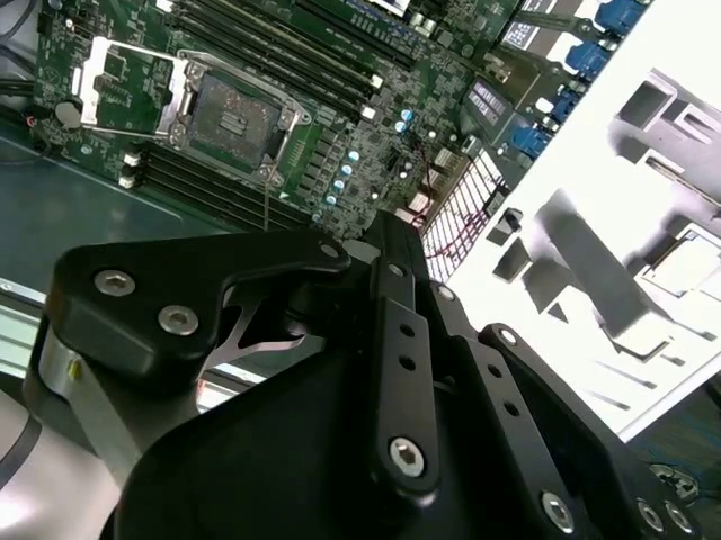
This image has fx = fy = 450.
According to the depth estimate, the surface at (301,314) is one hundred nine millimetres from the camera.
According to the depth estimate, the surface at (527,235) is three hundred ninety-six millimetres from the camera.
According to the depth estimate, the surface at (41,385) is eighty-one millimetres from the camera.
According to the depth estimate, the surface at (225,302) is ninety-one millimetres from the camera.
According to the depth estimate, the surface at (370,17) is two hundred ninety-eight millimetres from the camera.
